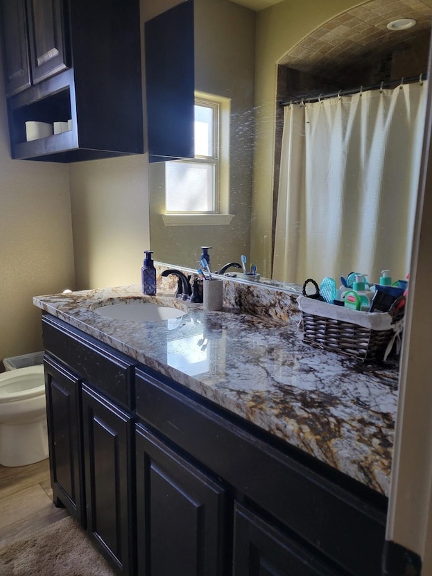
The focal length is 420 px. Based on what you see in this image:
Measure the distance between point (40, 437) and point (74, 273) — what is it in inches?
40.1

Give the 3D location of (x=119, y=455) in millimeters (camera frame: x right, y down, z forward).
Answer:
(-293, 511, 1270)

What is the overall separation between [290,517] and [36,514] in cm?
151

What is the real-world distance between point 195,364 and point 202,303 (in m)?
0.65

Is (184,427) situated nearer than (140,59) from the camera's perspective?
Yes

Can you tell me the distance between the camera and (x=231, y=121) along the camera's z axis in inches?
65.0

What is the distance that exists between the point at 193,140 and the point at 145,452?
1264 mm

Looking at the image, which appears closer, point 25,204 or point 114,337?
point 114,337

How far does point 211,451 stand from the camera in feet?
2.99

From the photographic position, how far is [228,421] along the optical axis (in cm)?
87

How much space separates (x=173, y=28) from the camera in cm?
179

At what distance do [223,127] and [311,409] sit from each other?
126 centimetres

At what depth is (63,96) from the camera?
208cm

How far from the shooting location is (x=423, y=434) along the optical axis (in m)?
0.36

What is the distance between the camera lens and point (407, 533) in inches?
15.4

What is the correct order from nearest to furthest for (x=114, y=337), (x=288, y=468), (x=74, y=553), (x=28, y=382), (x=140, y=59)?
(x=288, y=468) < (x=114, y=337) < (x=74, y=553) < (x=140, y=59) < (x=28, y=382)

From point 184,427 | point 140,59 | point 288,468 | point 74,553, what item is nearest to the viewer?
point 288,468

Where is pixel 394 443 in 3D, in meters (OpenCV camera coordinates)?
(0.17, 0.15, 0.39)

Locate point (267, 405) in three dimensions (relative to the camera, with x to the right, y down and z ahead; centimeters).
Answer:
(10, 23, 81)

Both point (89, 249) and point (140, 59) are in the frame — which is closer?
point (140, 59)

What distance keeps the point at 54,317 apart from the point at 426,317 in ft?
4.96

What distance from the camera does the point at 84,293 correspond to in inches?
73.0

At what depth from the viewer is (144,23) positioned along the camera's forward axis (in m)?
1.87
